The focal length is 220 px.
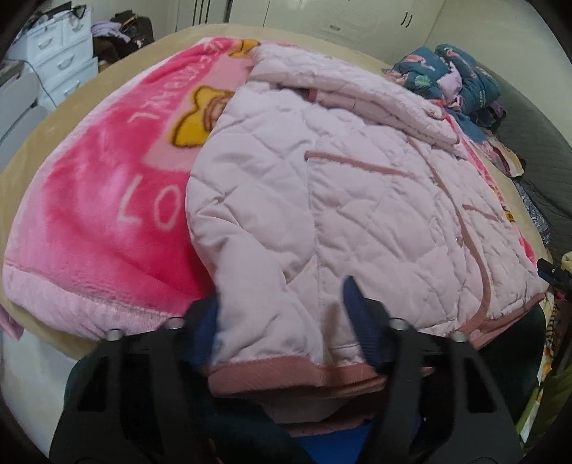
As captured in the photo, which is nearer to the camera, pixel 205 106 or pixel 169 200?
pixel 169 200

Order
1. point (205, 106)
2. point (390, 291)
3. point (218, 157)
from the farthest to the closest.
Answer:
point (205, 106) > point (218, 157) > point (390, 291)

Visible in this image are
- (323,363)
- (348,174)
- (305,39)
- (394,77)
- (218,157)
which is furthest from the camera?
(305,39)

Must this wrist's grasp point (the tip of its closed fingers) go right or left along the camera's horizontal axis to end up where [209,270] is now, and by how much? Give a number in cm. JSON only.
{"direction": "left", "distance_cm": 4.6}

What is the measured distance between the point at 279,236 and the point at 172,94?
11.82 inches

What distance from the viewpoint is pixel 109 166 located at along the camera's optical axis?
164 mm

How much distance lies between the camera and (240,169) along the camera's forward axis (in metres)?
0.16

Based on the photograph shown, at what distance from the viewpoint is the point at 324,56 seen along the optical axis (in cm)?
34.8

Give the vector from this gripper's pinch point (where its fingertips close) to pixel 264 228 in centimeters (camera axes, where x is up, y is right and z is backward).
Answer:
(3.4, -1.3, -0.6)

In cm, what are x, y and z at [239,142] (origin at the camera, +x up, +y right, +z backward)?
(7.3, -4.0, -17.9)

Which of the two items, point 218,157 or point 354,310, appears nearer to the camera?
point 354,310

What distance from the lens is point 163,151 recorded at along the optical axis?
0.645 ft

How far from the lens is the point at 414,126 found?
327 millimetres

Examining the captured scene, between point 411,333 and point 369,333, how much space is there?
0.057 feet

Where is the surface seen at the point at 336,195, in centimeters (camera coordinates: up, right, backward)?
(2.6, 4.1, -17.3)

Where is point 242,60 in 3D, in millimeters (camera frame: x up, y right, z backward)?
(404, -106, -415)

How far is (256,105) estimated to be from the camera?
0.744 ft

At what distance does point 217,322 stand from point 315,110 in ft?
0.92

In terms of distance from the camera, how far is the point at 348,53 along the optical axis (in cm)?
108.7

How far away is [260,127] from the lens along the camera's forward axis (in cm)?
20.2

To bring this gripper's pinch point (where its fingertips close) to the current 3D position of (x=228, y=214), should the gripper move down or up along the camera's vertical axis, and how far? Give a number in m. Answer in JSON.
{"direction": "up", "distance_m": 0.042}

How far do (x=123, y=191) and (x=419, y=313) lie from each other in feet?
0.86

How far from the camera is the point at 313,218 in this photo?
159 millimetres

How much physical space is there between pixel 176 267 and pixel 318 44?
1.44 meters

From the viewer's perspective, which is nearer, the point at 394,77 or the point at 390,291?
the point at 390,291

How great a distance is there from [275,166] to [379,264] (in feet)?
0.36

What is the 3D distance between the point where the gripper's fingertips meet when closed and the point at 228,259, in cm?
4.0
